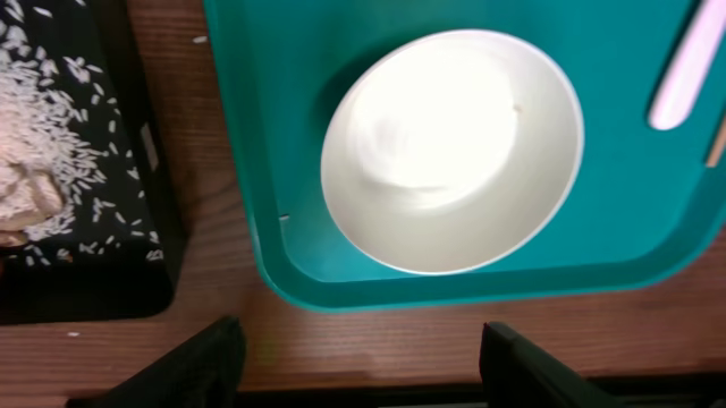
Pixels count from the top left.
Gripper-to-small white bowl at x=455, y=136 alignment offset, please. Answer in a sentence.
Go 2.0in to the right and 0.6in up.
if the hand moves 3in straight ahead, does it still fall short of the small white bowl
Yes
